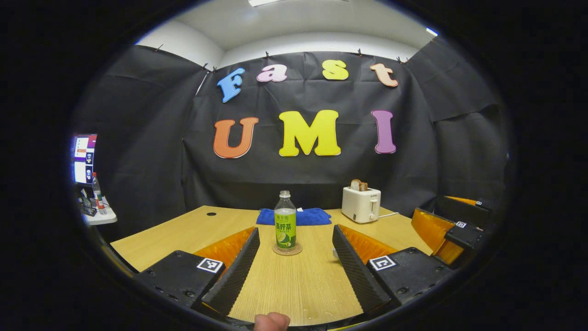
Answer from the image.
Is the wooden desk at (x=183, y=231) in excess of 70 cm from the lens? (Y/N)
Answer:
N.
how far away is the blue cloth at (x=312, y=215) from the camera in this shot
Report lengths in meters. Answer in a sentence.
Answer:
In camera coordinates, the blue cloth at (x=312, y=215) has a depth of 0.651 m.
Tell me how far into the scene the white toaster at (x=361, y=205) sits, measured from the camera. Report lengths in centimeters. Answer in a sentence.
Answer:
The white toaster at (x=361, y=205) lies at roughly 52.9 cm from the camera.
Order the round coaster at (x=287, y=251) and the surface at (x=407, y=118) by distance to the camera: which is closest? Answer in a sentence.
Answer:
Weighing the round coaster at (x=287, y=251) against the surface at (x=407, y=118) for camera distance, the nearer is the round coaster at (x=287, y=251).
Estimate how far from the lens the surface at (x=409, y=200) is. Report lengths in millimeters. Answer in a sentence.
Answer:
In this image, the depth of the surface at (x=409, y=200) is roughly 663 mm.
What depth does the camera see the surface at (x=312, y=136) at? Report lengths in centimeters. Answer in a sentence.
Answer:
The surface at (x=312, y=136) has a depth from the camera of 78.3 cm.
